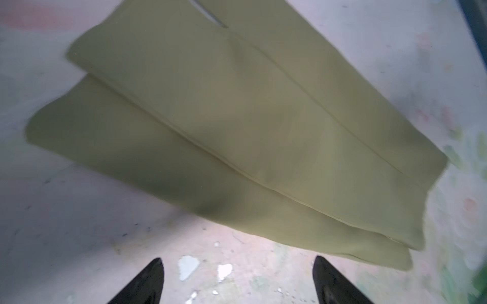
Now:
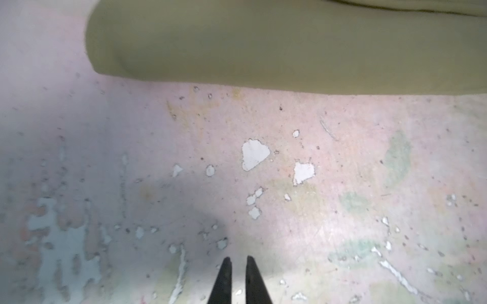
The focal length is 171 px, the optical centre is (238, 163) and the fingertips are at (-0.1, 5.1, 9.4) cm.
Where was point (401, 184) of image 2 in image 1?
[285, 262]
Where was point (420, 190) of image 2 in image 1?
[296, 264]
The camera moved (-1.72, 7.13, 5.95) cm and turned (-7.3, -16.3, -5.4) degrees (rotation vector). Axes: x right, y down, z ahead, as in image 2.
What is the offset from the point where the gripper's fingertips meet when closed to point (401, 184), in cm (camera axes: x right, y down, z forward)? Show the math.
In image 1: (285, 262)
Lens distortion: small
Corrected for the turn = (285, 262) rotated by (7.3, 16.3, 5.4) degrees = (328, 251)
Parallax in x = 328 − 401 = -73 px
Pixels from centre = 328 − 238 = 90 px
Depth = (focal length × move right − pixels from centre × move ahead) ÷ parallax = (171 × (-1.72) − 90 × 5.95) ÷ (-73) = (-294.12 − 535.5) ÷ (-73) = -829.62 ÷ (-73) = 11.4 cm
Right of the camera ≈ 11.0 cm
Down from the camera ≈ 1.2 cm
Offset = (right, down, depth) − fingertips = (11.0, 1.2, 11.4) − (-0.1, 5.1, 9.4) = (11.1, -3.9, 2.0) cm
If I closed now, would that point be between the fingertips? no
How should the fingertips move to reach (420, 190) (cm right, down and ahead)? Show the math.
In image 1: (296, 264)
Lens distortion: small
Corrected for the turn = (296, 264) rotated by (7.3, 16.3, 5.4) degrees = (341, 255)
Parallax in x = 341 − 420 = -79 px
Pixels from centre = 341 − 238 = 103 px
Depth = (focal length × move right − pixels from centre × move ahead) ÷ parallax = (171 × (-1.72) − 103 × 5.95) ÷ (-79) = (-294.12 − 612.85) ÷ (-79) = -906.97 ÷ (-79) = 11.5 cm
Right of the camera ≈ 12.4 cm
Down from the camera ≈ 1.7 cm
Offset = (right, down, depth) − fingertips = (12.4, 1.7, 11.5) − (-0.1, 5.1, 9.4) = (12.5, -3.4, 2.1) cm
If I closed now, would that point be between the fingertips? no
